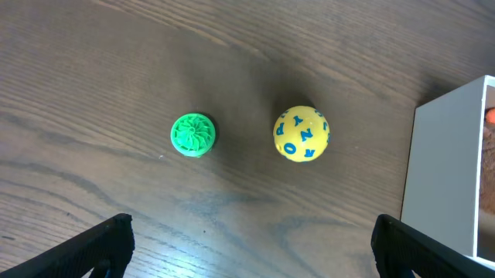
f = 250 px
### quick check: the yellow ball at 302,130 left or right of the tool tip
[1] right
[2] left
1

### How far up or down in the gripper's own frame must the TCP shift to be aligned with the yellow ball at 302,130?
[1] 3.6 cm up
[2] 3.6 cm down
2

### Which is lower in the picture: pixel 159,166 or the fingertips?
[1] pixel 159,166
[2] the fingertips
2

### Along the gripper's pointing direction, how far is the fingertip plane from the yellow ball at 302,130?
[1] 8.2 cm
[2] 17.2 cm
2

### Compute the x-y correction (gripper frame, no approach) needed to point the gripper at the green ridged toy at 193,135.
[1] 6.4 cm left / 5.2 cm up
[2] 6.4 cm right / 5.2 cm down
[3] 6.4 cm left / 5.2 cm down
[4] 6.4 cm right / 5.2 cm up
3

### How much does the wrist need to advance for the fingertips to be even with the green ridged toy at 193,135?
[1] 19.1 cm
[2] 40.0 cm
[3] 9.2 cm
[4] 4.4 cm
1

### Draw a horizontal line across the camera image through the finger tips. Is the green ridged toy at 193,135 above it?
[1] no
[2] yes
2

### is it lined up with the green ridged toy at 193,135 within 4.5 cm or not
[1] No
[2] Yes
1

